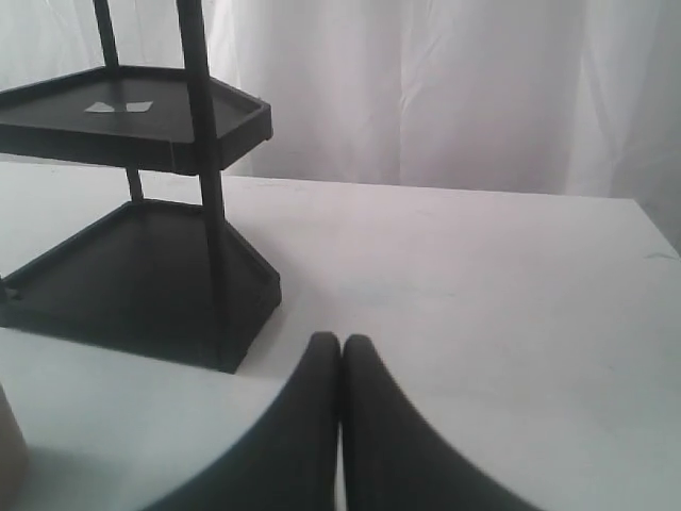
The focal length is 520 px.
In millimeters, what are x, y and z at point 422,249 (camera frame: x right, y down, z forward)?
(88, 18, 548)

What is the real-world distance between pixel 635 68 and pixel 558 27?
4.12 inches

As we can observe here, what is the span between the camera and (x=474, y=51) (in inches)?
25.93

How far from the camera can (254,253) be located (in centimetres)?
51.5

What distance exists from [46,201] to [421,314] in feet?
1.682

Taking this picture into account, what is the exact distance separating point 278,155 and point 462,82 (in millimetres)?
281

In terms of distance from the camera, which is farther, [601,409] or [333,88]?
[333,88]

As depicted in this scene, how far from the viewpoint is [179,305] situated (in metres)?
0.448

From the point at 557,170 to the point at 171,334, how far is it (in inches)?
21.18

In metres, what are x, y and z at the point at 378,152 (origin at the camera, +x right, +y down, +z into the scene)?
(0.056, -0.113, 0.744)

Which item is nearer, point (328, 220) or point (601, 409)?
point (601, 409)

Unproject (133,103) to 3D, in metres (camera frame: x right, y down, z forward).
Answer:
(-0.167, -0.105, 0.429)

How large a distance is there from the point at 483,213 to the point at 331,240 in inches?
7.55

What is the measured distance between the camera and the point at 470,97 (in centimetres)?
68.4

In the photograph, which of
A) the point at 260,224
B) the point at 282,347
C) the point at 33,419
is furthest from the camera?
the point at 260,224

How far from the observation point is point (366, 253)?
0.543m

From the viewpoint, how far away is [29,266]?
48.9 cm

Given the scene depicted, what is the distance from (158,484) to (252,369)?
10.3 centimetres

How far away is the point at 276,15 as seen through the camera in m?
0.687

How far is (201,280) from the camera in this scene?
0.483 m

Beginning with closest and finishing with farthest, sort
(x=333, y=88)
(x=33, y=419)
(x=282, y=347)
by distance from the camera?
(x=33, y=419), (x=282, y=347), (x=333, y=88)

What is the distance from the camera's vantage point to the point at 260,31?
27.65 inches
